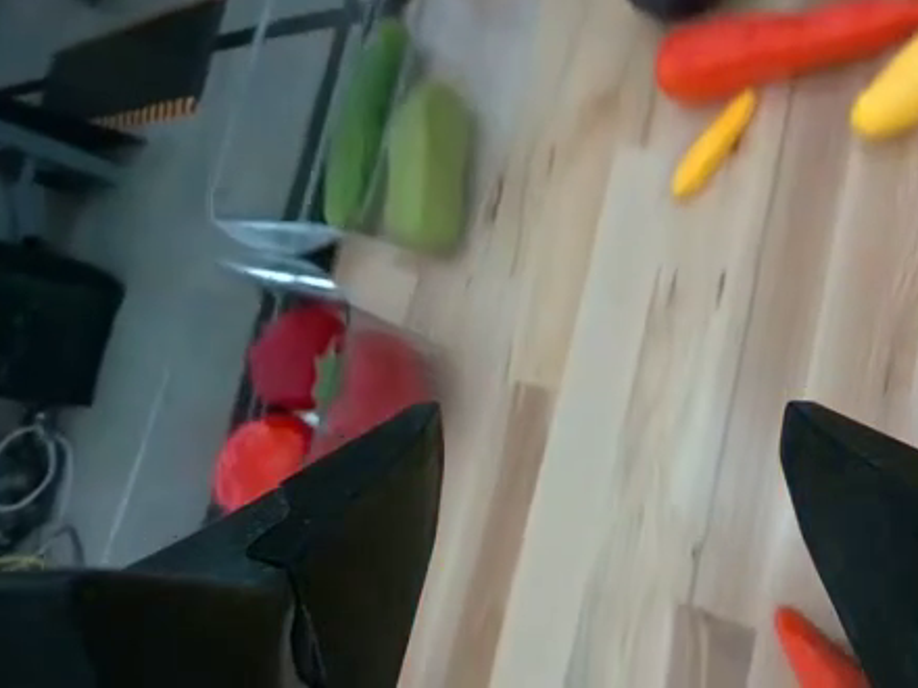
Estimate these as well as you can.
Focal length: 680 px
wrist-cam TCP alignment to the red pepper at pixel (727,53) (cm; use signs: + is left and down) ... [-7.9, -6.6]
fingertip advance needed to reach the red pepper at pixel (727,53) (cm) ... 27.3
